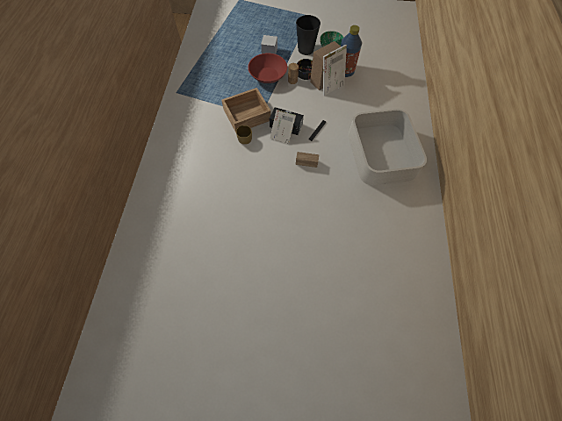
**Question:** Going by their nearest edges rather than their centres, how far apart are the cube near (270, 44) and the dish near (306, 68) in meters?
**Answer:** 0.100

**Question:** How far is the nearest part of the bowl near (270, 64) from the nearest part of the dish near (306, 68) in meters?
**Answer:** 0.034

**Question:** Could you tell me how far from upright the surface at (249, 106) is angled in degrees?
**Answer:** 89

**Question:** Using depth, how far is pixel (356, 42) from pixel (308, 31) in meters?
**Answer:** 0.175

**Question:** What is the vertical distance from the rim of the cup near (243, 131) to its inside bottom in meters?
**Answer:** 0.034

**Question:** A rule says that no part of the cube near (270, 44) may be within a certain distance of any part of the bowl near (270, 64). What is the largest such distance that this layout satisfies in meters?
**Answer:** 0.026

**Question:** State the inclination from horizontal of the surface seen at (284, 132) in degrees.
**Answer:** 46

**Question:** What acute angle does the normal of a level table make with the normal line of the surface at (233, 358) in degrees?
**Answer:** 0

